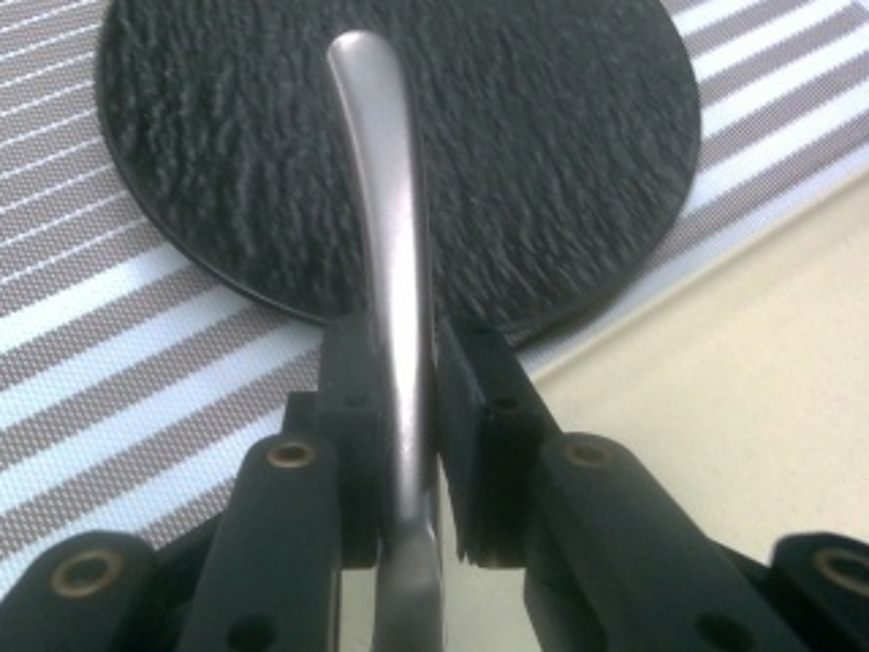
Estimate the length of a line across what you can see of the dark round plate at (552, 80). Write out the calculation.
Physical size: about 18.8 cm
Opposite edges: (118, 165), (693, 165)
Apparent size = 693 - 118 = 575 px
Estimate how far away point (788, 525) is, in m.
0.177
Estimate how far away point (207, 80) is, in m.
0.206
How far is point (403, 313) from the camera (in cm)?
9.4
